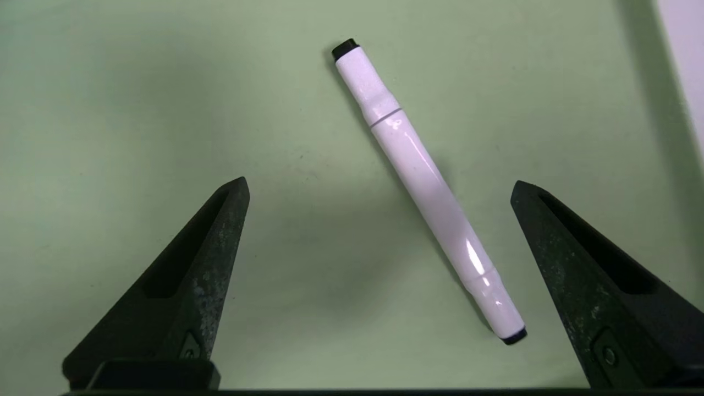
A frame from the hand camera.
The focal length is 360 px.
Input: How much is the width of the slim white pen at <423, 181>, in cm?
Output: ~1.6cm
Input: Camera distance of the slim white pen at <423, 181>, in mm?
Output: ~151mm
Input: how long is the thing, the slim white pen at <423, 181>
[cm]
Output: ~15.0cm
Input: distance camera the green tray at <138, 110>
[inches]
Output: ~6.4in
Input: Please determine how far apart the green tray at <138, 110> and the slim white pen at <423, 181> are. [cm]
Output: ~13.3cm
